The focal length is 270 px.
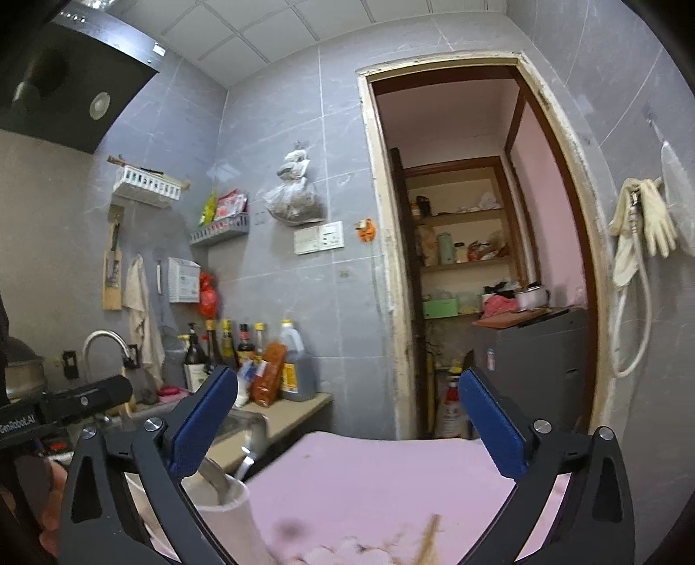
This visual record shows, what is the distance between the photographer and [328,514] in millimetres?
257

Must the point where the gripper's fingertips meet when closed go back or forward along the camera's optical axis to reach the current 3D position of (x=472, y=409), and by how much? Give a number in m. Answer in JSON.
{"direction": "back", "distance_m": 0.038}

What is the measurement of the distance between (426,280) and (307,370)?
147.8cm

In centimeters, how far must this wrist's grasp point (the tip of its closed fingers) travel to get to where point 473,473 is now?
33.9

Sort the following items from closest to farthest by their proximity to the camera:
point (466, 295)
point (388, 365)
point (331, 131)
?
1. point (388, 365)
2. point (331, 131)
3. point (466, 295)

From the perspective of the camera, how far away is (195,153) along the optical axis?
967 mm

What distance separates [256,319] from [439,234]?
1.60 metres

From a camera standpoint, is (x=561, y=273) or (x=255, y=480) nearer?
(x=255, y=480)

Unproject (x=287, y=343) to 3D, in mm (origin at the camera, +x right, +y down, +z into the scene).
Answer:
(-176, 164, 793)

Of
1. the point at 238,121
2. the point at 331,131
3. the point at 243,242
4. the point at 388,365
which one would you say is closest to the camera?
the point at 388,365

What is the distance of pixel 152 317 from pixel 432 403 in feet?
5.58

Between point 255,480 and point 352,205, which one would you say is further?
point 352,205

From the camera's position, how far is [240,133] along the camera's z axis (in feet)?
3.40

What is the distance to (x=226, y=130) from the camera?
3.548 feet

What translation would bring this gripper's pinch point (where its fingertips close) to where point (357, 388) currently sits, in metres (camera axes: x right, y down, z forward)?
(0.037, 0.269, 0.664)

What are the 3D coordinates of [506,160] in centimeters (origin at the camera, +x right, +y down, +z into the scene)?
(124.8, -100.1, 161.5)

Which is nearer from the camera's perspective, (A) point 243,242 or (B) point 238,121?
(A) point 243,242

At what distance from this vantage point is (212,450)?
1.397 feet

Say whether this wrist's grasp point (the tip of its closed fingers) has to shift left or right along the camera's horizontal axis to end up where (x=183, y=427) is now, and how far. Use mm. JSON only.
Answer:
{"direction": "left", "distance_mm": 52}

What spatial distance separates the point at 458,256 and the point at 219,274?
165.9 centimetres

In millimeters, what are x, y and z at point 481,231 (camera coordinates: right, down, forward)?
(1078, -462, 1882)

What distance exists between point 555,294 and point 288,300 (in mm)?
1496

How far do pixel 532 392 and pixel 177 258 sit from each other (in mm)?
1569

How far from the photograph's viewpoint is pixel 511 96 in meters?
1.08

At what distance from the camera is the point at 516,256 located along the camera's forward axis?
1.67 m

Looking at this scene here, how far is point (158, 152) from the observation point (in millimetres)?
769

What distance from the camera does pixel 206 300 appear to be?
92.7 centimetres
